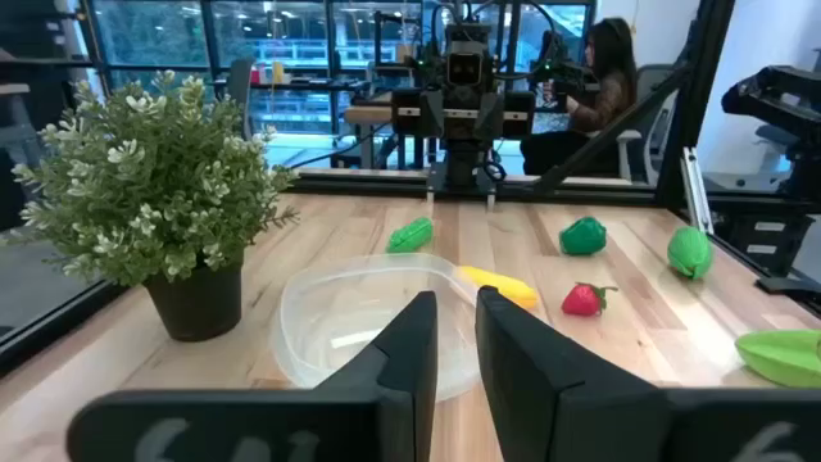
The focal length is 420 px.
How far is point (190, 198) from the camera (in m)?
0.297
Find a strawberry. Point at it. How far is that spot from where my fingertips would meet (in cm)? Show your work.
Where the fingertips would meet: pixel (453, 308), depth ≈ 11.0 cm
Strawberry: pixel (585, 302), depth ≈ 41.8 cm
Ahead = object depth − fingertip depth = 41.8 − 11.0 = 30.8 cm
Right of the fingertips ≈ 16.2 cm
Down from the fingertips ≈ 4.8 cm
Distance = √(ahead² + right² + down²) = √(30.8² + 16.2² + 4.8²) = 35.1 cm
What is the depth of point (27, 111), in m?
2.845
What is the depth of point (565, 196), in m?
0.743
